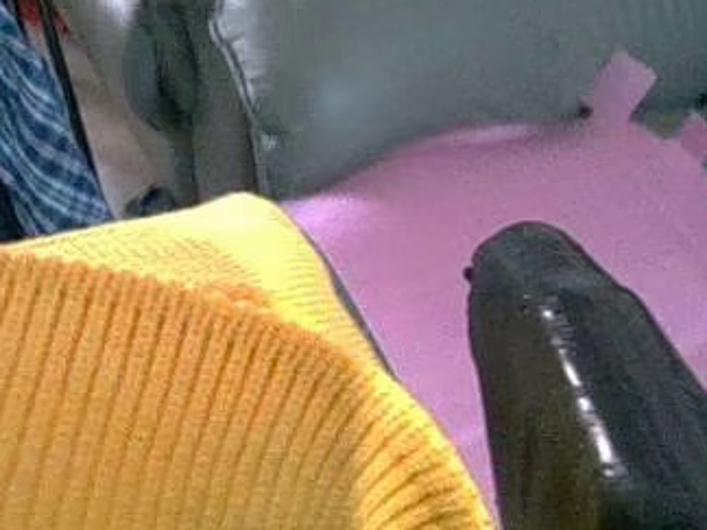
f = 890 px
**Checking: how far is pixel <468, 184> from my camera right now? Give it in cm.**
approximately 73.1 cm

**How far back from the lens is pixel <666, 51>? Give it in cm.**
approximately 83.4 cm

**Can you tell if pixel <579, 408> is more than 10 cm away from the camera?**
no

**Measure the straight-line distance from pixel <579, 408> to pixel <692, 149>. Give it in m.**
approximately 0.778 m

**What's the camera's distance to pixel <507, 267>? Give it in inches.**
approximately 3.5 in

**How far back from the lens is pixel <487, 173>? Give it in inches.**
approximately 29.3 in

